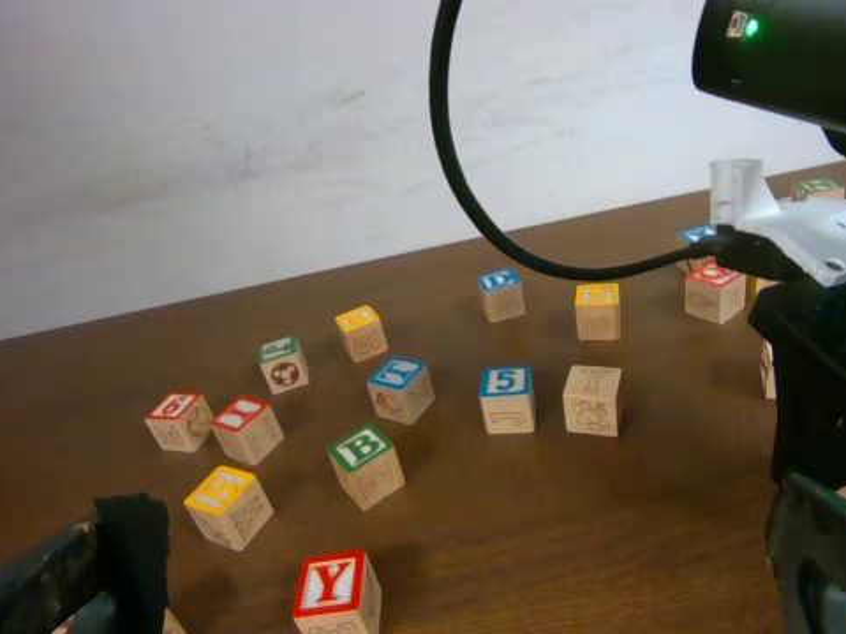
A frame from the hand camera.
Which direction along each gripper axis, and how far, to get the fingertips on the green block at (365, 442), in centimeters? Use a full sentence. In the end effector's frame, the offset from the fingertips to the green block at (365, 442) is 4.8 cm to the left, 13.5 cm down and 19.0 cm forward.
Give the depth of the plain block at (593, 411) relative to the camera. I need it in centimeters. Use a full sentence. Measured from the camera, the plain block at (593, 411) is 32.9 cm away.
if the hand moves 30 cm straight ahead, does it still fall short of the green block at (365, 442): no
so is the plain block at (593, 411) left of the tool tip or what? no
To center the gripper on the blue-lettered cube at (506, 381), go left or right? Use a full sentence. Aligning the TCP with the blue-lettered cube at (506, 381) requires a shift to the right.
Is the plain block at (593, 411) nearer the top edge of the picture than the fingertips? Yes.
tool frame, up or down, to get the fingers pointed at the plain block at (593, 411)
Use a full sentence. To aim directly at the plain block at (593, 411), the end effector must shift, in its own frame, down.
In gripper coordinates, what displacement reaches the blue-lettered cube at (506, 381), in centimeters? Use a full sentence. The hand-frame displacement from the fingertips to the blue-lettered cube at (506, 381) is 3.5 cm to the right, 11.7 cm down and 22.7 cm forward.
